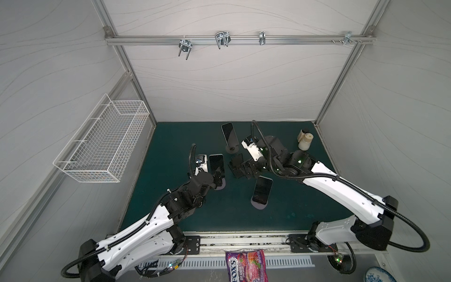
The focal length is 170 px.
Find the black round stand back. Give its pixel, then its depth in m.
(230, 150), 1.101 m
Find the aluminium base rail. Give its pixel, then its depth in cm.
(272, 244), 76.4 cm
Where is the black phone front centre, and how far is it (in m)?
(263, 193), 0.786 m
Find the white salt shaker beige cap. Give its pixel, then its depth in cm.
(304, 145), 106.3 cm
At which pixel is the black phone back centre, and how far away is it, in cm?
(229, 131), 103.9 cm
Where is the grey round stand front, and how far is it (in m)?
(260, 206), 0.854 m
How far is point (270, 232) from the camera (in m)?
0.792
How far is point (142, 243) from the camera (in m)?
0.470
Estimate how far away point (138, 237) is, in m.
0.448
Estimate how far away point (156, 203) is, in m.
0.513
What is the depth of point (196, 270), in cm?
69.9
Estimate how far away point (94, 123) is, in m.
0.674
